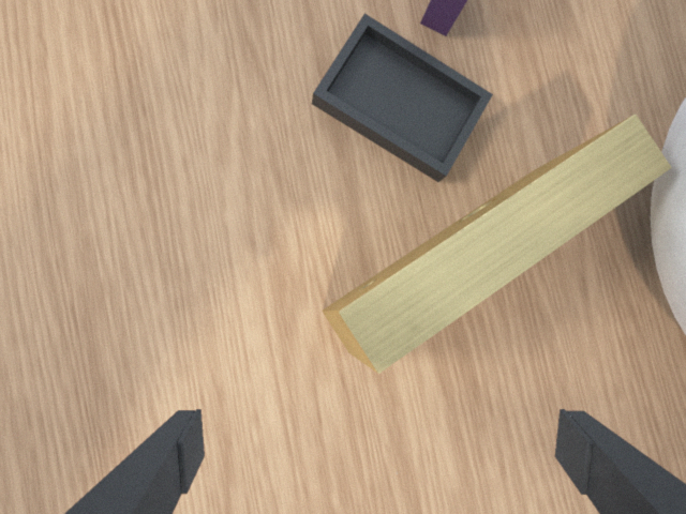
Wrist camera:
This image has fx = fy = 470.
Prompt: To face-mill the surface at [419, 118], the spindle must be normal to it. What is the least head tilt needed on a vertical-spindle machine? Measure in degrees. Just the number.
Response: 0

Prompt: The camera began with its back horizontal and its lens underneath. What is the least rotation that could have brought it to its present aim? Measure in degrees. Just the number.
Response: 9

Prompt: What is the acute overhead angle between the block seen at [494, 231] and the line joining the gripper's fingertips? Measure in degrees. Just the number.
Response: 33

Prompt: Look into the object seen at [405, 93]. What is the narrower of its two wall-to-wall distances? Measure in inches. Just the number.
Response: 1.7

